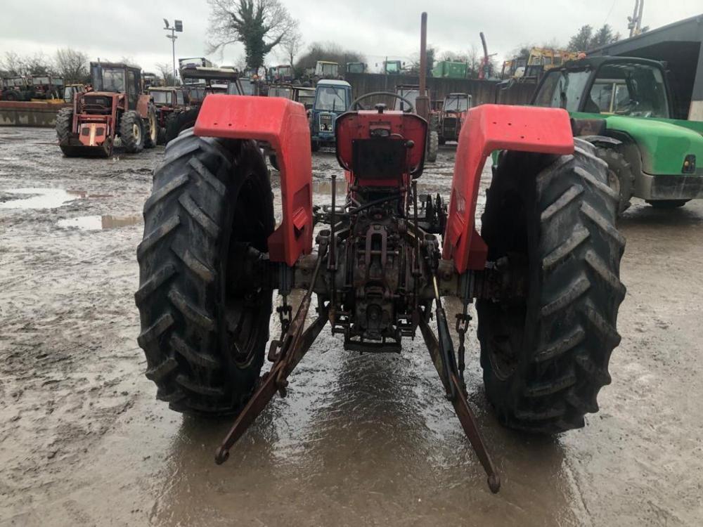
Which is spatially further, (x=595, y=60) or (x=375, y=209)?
(x=595, y=60)

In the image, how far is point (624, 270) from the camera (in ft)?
18.0

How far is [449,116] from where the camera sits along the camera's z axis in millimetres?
19203

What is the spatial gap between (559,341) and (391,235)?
99 cm

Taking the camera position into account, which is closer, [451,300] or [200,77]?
[451,300]

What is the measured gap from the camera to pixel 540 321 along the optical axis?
81.3 inches

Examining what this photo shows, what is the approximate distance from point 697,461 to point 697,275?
364 centimetres

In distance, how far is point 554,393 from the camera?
2.17 metres

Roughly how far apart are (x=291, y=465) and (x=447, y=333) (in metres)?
0.95

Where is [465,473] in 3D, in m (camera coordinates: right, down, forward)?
(0.51, 0.94, 2.35)

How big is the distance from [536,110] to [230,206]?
135cm

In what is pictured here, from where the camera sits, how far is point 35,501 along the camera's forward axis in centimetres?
214

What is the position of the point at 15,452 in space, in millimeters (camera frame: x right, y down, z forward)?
(-1550, 875, 2428)

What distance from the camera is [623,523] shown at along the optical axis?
6.92ft

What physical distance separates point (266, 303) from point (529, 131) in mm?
1711

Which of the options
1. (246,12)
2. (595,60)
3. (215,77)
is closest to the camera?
(595,60)

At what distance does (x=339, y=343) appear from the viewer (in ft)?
11.9

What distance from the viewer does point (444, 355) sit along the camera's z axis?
6.95 ft

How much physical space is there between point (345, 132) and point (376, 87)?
30.0 meters

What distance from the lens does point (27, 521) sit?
2.04 m

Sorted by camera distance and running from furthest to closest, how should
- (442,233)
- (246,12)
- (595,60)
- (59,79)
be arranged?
(246,12) → (59,79) → (595,60) → (442,233)

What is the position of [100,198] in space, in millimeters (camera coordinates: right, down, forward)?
(-4205, -1091, 8820)

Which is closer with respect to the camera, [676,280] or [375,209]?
[375,209]
